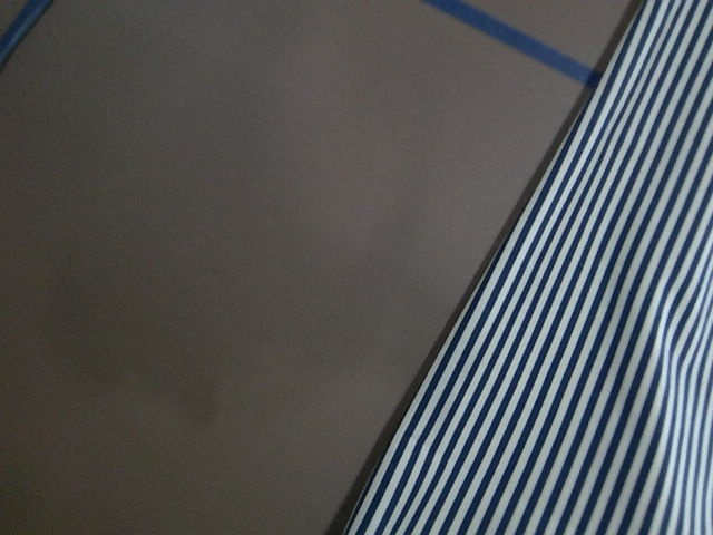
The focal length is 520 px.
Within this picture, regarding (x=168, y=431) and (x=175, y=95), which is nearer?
(x=168, y=431)

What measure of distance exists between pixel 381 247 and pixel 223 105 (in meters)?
0.099

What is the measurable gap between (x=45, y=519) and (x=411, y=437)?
154 mm

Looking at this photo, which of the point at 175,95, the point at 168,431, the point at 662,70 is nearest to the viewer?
the point at 168,431

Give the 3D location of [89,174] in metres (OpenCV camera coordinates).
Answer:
(-0.119, -0.043, 0.230)

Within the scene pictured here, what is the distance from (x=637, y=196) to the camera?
25.5cm

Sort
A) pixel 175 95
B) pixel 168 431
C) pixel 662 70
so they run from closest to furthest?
1. pixel 168 431
2. pixel 175 95
3. pixel 662 70

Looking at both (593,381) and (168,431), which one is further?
(593,381)

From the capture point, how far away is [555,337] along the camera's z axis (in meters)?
0.244

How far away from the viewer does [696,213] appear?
255 millimetres

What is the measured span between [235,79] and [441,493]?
0.210 metres

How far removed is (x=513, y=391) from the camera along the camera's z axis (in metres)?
0.237

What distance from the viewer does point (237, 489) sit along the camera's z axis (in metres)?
0.217

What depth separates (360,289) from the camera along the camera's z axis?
234 millimetres

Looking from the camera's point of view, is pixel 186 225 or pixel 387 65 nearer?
pixel 186 225

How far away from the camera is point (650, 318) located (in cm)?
24.6

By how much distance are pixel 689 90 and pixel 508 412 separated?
185mm

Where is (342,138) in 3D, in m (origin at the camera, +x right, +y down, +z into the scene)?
(-0.007, -0.062, 0.244)

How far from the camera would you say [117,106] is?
0.775 feet

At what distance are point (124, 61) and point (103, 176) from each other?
0.183 ft

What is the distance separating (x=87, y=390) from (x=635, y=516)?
0.805 ft

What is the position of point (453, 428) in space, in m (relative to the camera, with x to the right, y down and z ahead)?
(0.043, 0.070, 0.231)

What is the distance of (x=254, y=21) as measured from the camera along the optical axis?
9.80 inches
